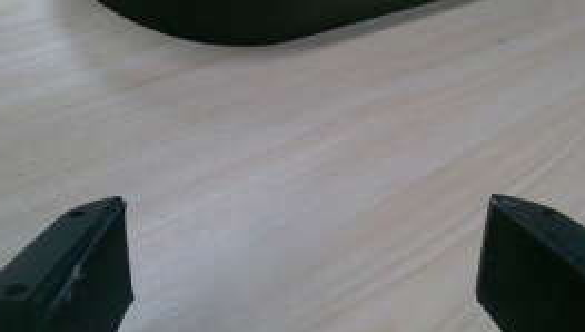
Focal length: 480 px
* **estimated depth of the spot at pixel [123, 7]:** 18.8 cm
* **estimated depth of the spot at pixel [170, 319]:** 13.2 cm
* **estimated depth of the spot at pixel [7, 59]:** 16.4 cm
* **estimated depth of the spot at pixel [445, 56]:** 24.2 cm
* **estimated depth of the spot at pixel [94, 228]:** 8.2 cm
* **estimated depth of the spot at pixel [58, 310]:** 6.5 cm
